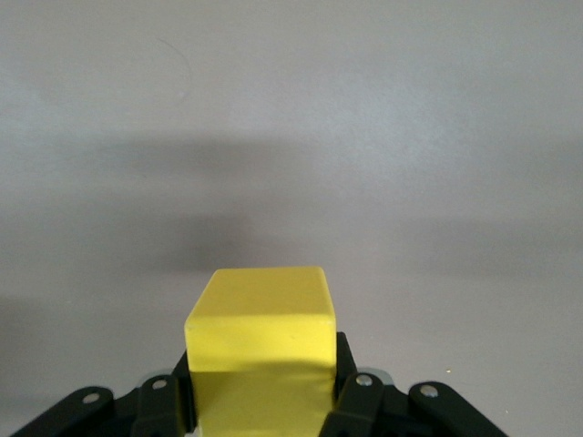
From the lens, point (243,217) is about 32.8cm away.
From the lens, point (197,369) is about 12.0cm away.
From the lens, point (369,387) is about 11.0cm away.
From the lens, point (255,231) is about 33.1cm away.
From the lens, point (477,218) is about 32.7cm away.
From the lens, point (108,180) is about 32.0cm away.
